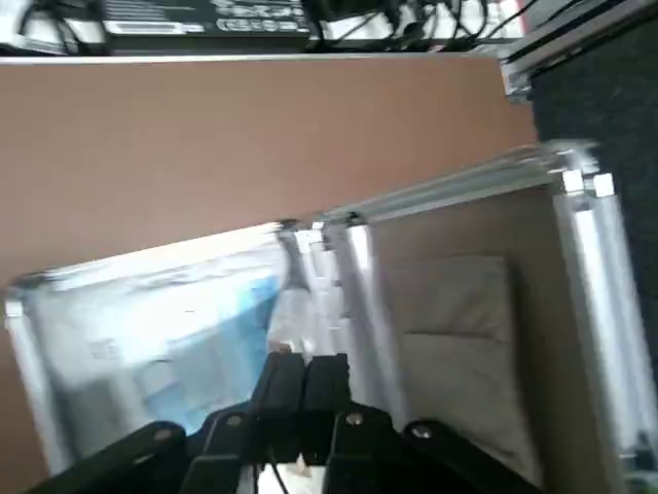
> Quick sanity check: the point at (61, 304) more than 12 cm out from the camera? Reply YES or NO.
YES
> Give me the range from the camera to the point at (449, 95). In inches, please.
roughly 19.7 in
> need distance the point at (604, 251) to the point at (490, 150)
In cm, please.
roughly 43.6 cm
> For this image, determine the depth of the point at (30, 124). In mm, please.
roughly 292 mm
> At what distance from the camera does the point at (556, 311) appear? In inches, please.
roughly 6.5 in
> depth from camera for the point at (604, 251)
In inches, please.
roughly 5.3 in
